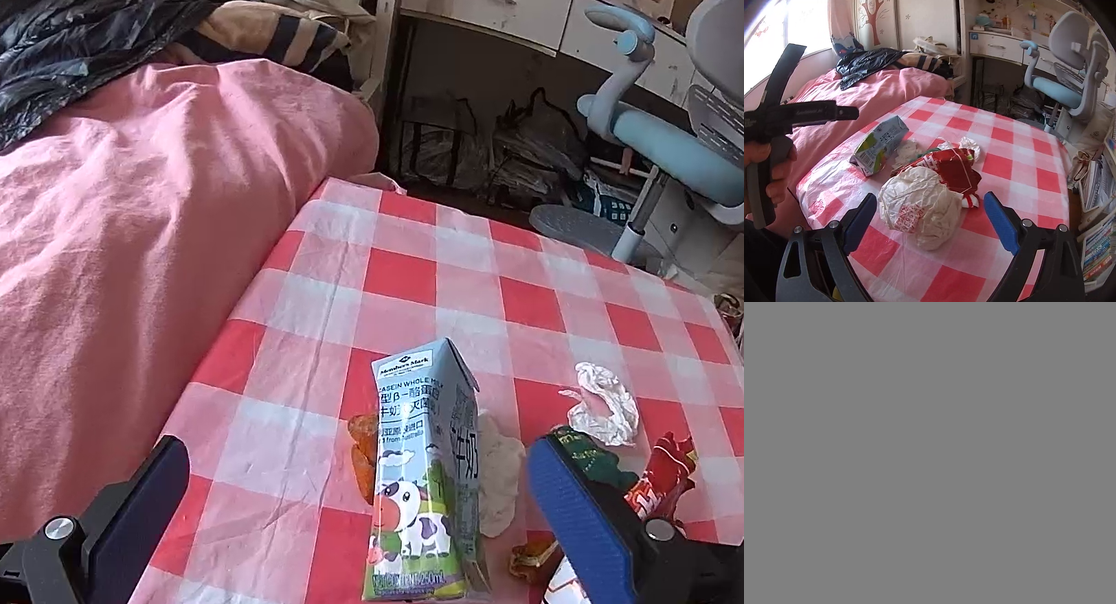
How far does the checked worktop at pixel column 428, row 260 lie from the point of view of this shot?
approximately 35.1 cm

If you measured straight from the milk carton at pixel column 425, row 480 to the surface at column 300, row 135 with a ruler, what would you get?
approximately 38.2 cm

Tell me how far into the scene the milk carton at pixel column 425, row 480 sits, measured from the camera.
approximately 15.2 cm

